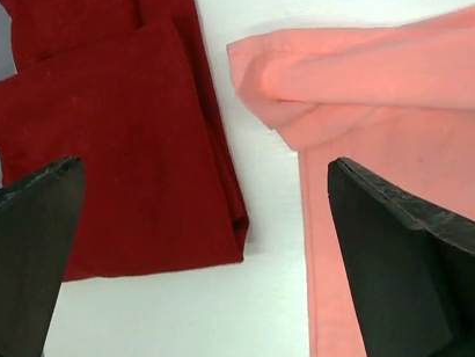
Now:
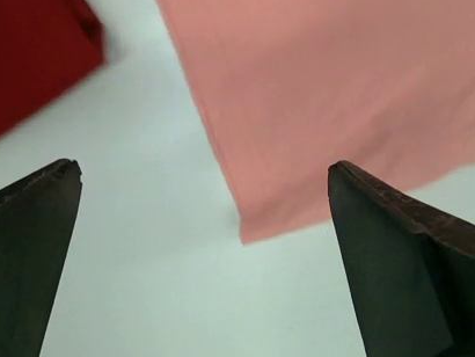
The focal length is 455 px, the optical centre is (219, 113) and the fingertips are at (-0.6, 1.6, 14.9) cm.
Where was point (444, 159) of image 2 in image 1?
out of view
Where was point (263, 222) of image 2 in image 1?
out of view
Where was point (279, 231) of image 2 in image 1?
out of view
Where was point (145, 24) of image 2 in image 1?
[286, 233]
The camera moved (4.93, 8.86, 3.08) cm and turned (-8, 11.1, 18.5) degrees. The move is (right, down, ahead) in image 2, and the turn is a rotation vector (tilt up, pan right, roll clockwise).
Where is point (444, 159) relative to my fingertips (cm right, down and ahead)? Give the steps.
In image 1: out of view, so can't triangulate
Estimated depth ≈ 27.1 cm
Right of the camera = (x − centre x) × depth ÷ focal length = (444 − 219) × 27.1 ÷ 455 = 13.4 cm
Down from the camera = (y − centre y) × depth ÷ focal length = (159 − 113) × 27.1 ÷ 455 = 2.7 cm
Offset = (right, down, depth) − fingertips = (13.4, 2.7, 27.1) − (-0.6, 1.6, 14.9) = (14.0, 1.1, 12.2) cm
Would closing now pinch that exact spot? no
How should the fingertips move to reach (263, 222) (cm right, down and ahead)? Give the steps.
In image 1: out of view, so can't triangulate
Estimated depth ≈ 31.3 cm
Right of the camera = (x − centre x) × depth ÷ focal length = (263 − 219) × 31.3 ÷ 455 = 3.0 cm
Down from the camera = (y − centre y) × depth ÷ focal length = (222 − 113) × 31.3 ÷ 455 = 7.5 cm
Offset = (right, down, depth) − fingertips = (3.0, 7.5, 31.3) − (-0.6, 1.6, 14.9) = (3.6, 5.9, 16.4) cm
Would closing now pinch that exact spot? no
